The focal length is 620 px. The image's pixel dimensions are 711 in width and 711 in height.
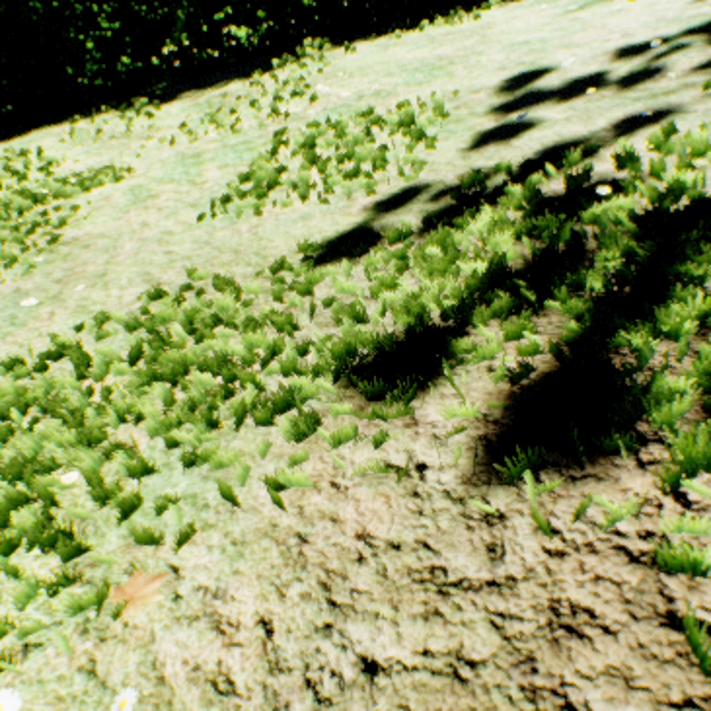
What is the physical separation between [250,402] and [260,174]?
2628mm

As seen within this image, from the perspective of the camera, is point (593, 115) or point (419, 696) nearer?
point (419, 696)

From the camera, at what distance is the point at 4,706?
4.63 feet

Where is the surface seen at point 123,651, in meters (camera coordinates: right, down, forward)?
(-0.55, 0.70, 1.48)

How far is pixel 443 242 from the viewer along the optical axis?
2702 mm

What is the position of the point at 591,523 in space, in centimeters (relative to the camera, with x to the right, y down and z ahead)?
(54, 38, 140)

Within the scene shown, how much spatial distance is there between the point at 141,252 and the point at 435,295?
2366mm

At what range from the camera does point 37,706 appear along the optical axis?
4.68 feet

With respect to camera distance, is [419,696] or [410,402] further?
[410,402]

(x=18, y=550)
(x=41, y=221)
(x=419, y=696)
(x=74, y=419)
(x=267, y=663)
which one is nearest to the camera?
(x=419, y=696)

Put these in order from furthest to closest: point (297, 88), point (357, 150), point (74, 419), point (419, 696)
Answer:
point (297, 88) > point (357, 150) > point (74, 419) > point (419, 696)

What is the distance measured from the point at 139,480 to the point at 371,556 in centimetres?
88

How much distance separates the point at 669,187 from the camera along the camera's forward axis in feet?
7.74

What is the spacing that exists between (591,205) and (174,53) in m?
8.86

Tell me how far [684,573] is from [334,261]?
7.10 feet

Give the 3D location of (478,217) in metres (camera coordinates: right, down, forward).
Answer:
(0.57, -0.64, 2.90)

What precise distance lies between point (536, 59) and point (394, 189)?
2095 millimetres

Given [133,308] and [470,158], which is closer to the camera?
[133,308]

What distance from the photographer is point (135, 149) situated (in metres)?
6.98

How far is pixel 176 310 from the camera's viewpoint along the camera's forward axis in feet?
9.76

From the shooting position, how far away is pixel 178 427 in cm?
209

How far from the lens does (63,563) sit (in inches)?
71.1

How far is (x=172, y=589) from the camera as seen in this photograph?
5.24ft
